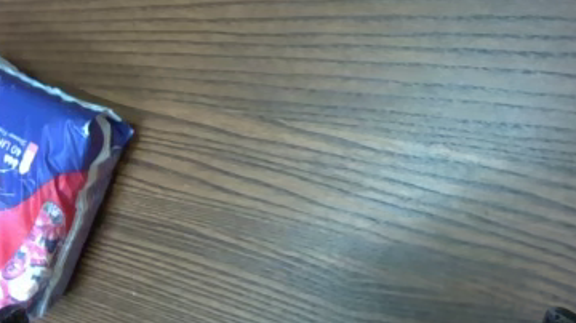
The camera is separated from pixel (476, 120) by twenty-six centimetres.
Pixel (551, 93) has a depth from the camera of twenty-six centimetres.
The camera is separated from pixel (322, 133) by twenty-nine centimetres.
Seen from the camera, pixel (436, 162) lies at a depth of twenty-seven centimetres.
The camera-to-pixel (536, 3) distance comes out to twenty-six centimetres.
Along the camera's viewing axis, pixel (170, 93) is thirty-one centimetres out.
